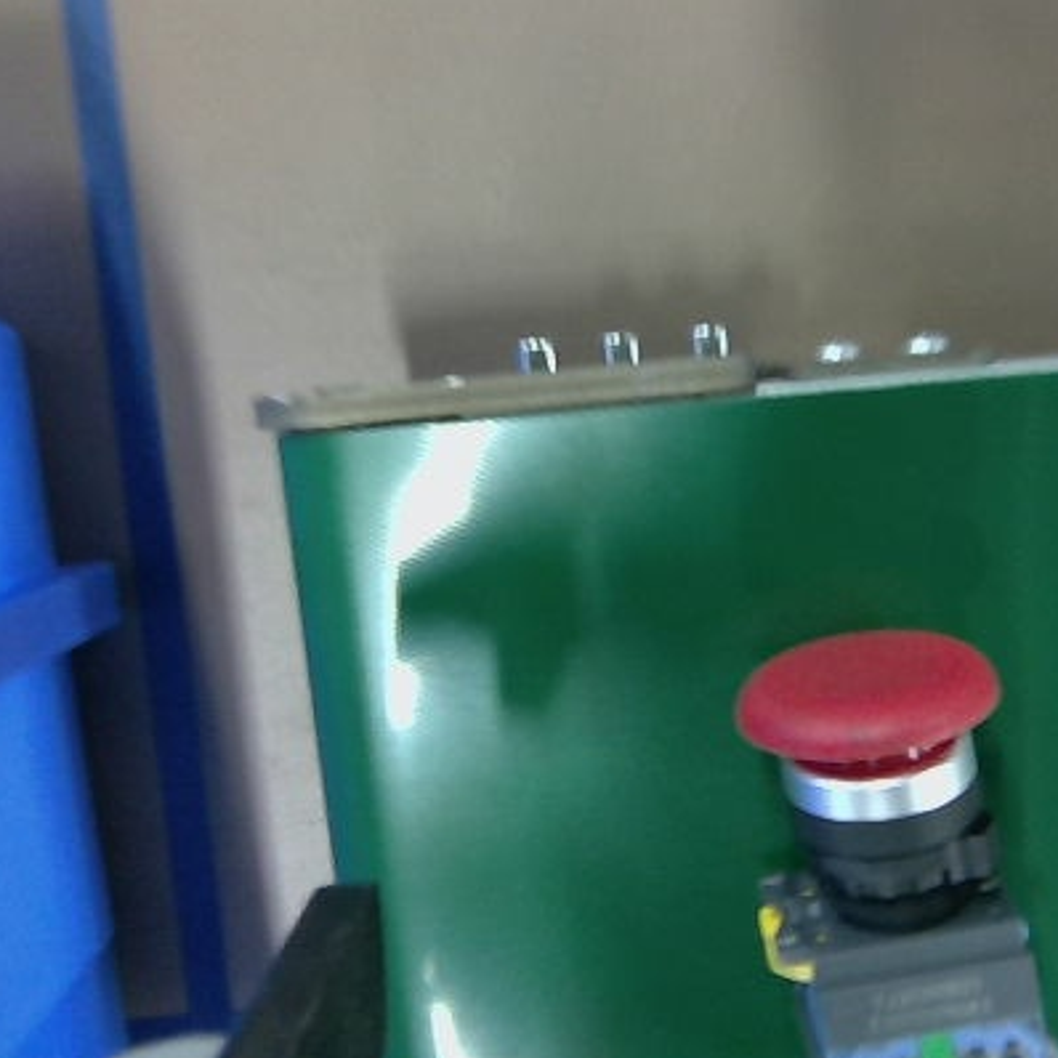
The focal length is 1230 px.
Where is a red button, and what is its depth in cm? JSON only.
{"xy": [883, 697], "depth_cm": 20.1}
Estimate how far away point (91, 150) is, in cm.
26.0
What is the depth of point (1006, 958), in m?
0.21
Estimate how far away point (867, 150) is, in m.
0.26
